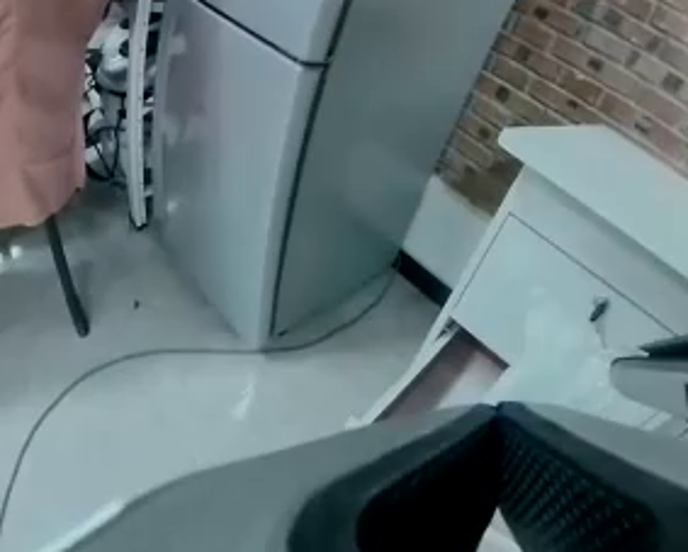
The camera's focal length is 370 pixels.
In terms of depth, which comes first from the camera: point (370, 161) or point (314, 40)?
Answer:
point (314, 40)
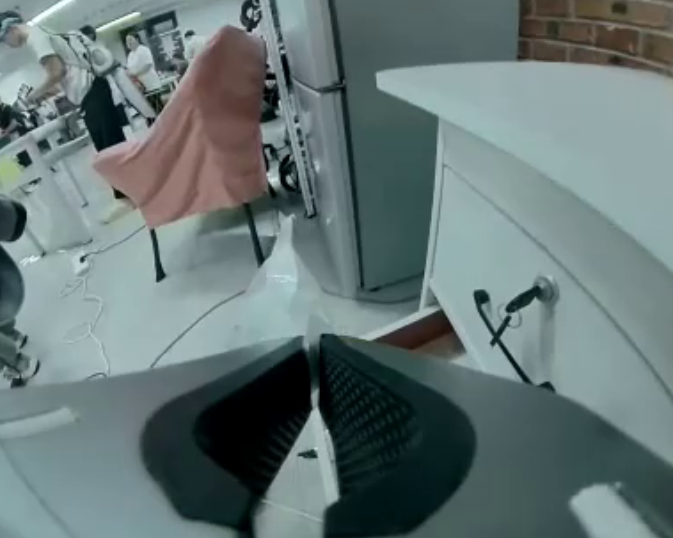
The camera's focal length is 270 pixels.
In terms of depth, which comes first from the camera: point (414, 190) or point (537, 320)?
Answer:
point (537, 320)
